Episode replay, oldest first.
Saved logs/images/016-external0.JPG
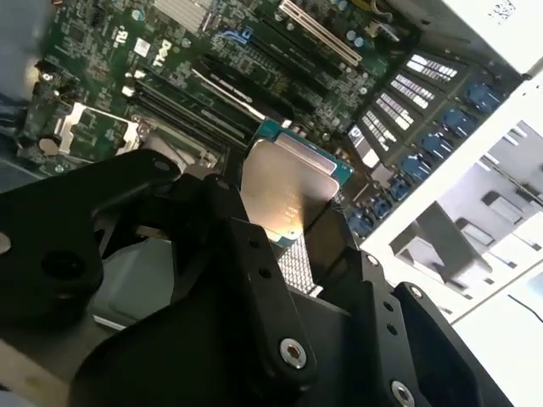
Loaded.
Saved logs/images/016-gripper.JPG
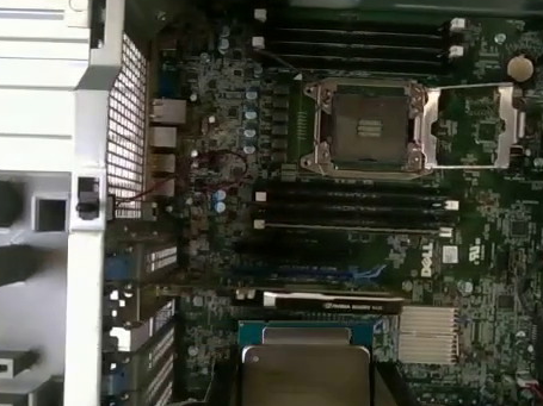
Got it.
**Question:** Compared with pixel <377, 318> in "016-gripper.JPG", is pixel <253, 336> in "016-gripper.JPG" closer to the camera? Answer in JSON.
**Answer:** {"result": true}

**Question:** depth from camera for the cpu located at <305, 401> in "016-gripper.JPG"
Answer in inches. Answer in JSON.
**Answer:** {"result_in": 6.0}

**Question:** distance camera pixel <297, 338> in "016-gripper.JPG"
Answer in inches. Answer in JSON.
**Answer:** {"result_in": 6.1}

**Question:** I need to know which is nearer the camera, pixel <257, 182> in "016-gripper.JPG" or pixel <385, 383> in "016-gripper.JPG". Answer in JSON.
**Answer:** {"result": "pixel <385, 383> in \"016-gripper.JPG\""}

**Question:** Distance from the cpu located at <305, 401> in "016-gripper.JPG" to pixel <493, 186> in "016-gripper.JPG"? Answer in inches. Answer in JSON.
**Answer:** {"result_in": 11.1}

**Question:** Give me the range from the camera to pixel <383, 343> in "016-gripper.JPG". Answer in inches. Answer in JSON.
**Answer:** {"result_in": 14.3}

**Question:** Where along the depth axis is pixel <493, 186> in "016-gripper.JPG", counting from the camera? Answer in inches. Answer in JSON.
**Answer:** {"result_in": 14.6}

